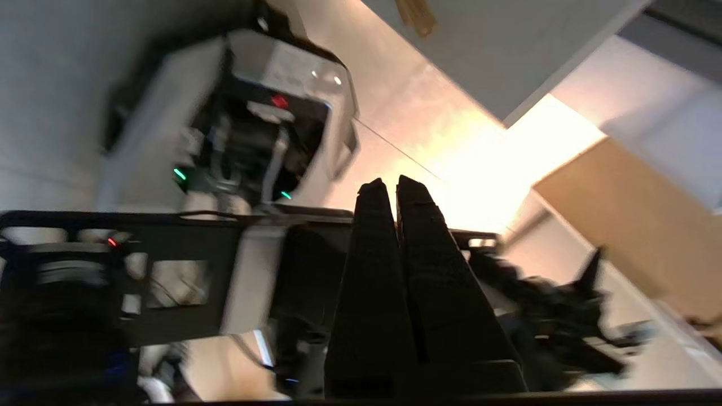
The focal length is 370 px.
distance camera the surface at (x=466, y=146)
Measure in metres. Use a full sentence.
The distance between the lens and the surface at (x=466, y=146) is 1.576 m.

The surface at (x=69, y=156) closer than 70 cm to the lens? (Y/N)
N.

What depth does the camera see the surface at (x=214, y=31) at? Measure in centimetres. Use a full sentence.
Seen from the camera, the surface at (x=214, y=31) lies at a depth of 68.2 cm.

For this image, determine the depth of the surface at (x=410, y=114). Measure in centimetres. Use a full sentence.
The surface at (x=410, y=114) lies at roughly 133.0 cm from the camera.

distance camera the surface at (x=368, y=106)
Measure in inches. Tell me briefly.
The depth of the surface at (x=368, y=106) is 48.5 in.

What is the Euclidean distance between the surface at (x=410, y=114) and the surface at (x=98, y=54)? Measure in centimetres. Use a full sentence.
The segment joining the surface at (x=410, y=114) and the surface at (x=98, y=54) has a length of 92.3 cm.

